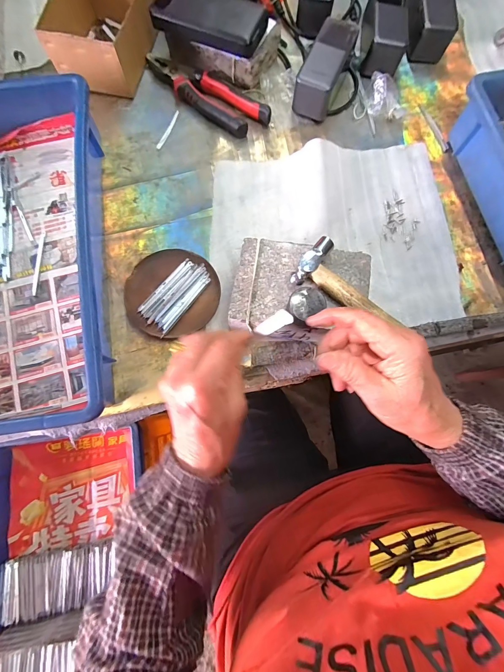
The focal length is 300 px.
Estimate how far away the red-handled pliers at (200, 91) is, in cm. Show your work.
Edges: (146, 57), (269, 125)
Real span parallel to the image plane ≈ 21.2 cm
Span in pixels = √((269 − 146)² + (125 − 57)²) = 141 px
Distance = focal length × real span / span in pixels = 300 × 21.2 / 141 = 45.1 cm
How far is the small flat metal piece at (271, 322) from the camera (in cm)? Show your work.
Edges: (254, 332), (290, 314)
Real span parallel to the image plane ≈ 3.4 cm
Span in pixels = √((290 − 254)² + (332 − 314)²) = 40 px
Distance = focal length × real span / span in pixels = 300 × 3.4 / 40 = 25.5 cm
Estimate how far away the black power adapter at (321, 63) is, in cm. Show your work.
Edges: (344, 20), (302, 117)
Real span parallel to the image plane ≈ 15.8 cm
Span in pixels = √((344 − 302)² + (117 − 20)²) = 106 px
Distance = focal length × real span / span in pixels = 300 × 15.8 / 106 = 44.7 cm
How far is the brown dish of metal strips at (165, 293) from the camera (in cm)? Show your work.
Edges: (124, 294), (220, 294)
Real span parallel to the image plane ≈ 12.4 cm
Span in pixels = 220 − 124 = 96 px
Distance = focal length × real span / span in pixels = 300 × 12.4 / 96 = 38.8 cm
